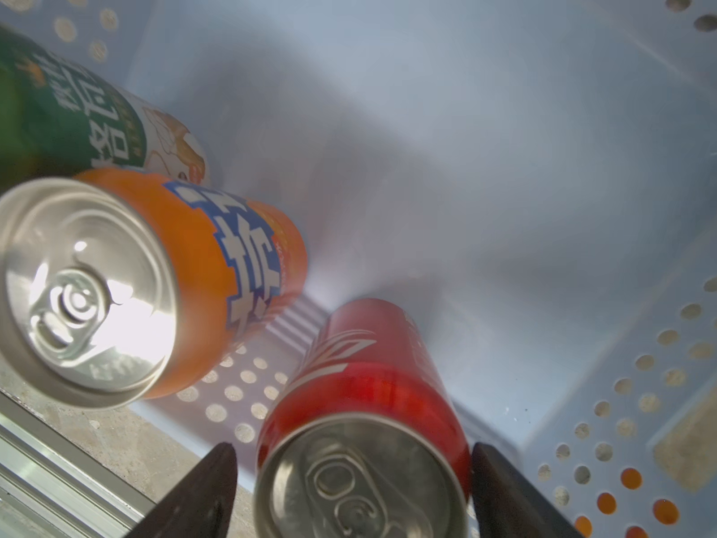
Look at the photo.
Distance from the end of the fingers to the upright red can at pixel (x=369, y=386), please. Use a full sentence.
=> The upright red can at pixel (x=369, y=386) is located 3.0 centimetres from the end effector's fingertips.
